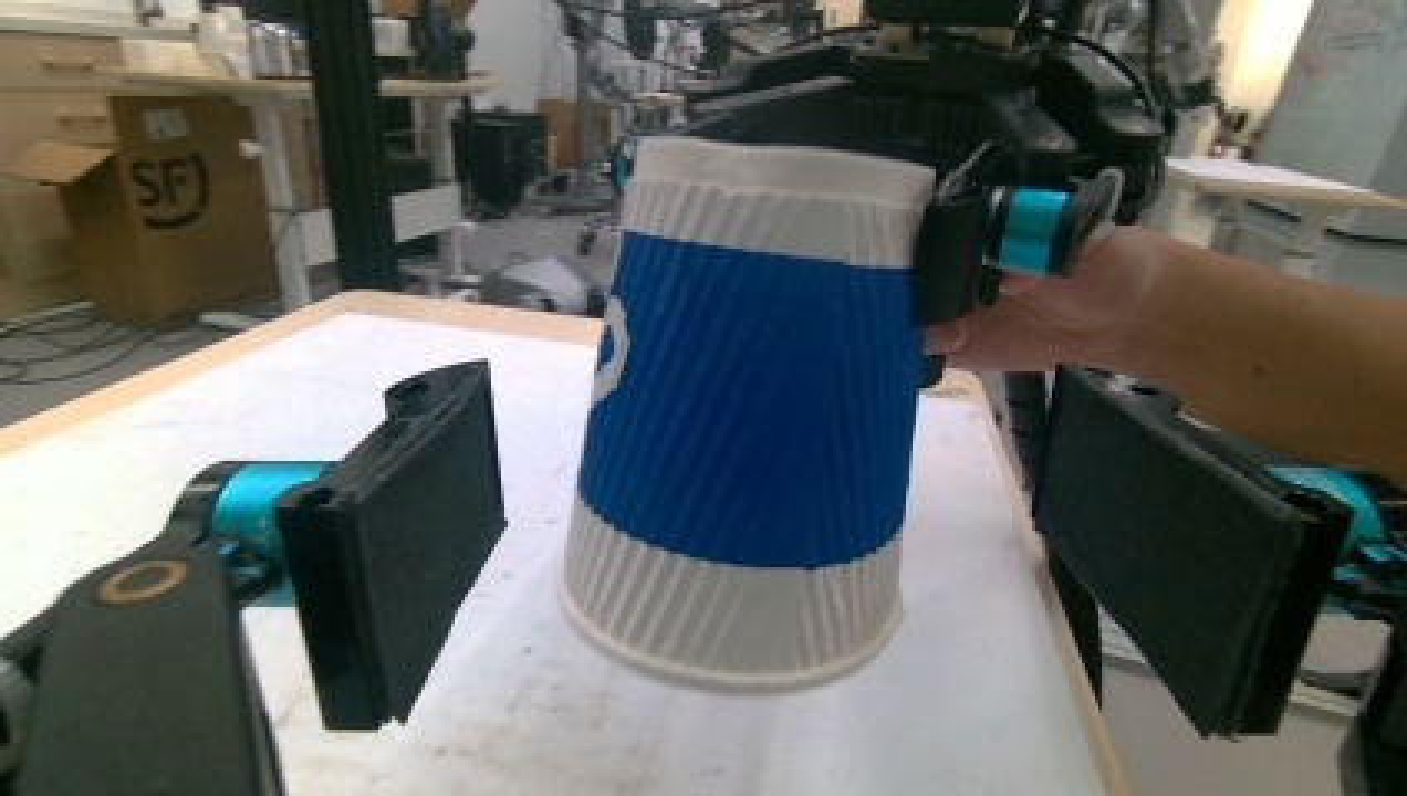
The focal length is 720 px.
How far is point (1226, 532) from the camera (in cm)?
6.2
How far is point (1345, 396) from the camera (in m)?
0.26
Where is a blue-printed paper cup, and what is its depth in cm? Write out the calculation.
Location: (731, 585)
Opposite edges: (725, 685), (768, 146)
Size in pixels = √((768 − 725)² + (685 − 146)²) = 541 px
Real size ≈ 9.2 cm
Distance = focal length × real size ÷ size in pixels = 720 × 9.2 ÷ 541 = 12.2 cm
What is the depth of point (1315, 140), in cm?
425.0
